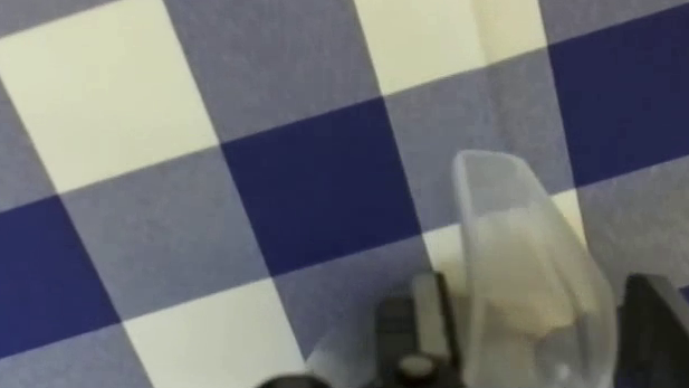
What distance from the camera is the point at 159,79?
0.694 ft

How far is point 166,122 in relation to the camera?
0.708ft

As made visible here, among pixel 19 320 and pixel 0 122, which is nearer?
pixel 0 122

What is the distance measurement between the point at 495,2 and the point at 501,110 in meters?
0.028

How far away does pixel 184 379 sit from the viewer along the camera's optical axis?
0.246m

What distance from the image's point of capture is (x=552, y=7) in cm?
21.1

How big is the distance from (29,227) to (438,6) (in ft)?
0.403

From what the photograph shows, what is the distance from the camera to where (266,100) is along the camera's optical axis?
0.215m

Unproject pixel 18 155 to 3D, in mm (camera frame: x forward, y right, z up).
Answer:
(217, -84, 10)

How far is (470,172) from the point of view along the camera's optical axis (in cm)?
21.6

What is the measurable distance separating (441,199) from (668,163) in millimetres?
66

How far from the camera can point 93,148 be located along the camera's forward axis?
0.712ft

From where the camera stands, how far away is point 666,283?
158mm

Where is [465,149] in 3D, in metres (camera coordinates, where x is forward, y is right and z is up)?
(0.224, 0.033, 0.012)

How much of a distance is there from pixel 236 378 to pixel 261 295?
1.16 inches

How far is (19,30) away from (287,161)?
0.072 m

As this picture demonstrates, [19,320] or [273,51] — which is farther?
[19,320]

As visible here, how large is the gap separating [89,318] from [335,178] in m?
0.081

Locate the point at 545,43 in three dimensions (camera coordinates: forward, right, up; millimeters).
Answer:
(214, 53, 39)

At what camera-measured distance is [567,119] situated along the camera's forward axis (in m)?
0.223
